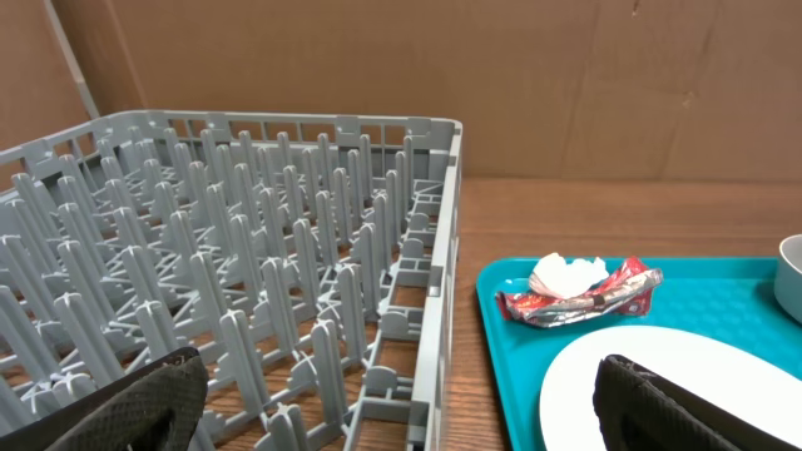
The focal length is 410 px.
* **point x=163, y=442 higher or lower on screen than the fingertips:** lower
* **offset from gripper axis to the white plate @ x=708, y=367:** right: 8.4 inches / down: 5.5 inches
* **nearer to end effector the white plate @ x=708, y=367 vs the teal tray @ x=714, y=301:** the white plate
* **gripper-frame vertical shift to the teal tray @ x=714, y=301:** down: 5.9 inches
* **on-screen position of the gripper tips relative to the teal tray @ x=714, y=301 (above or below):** below
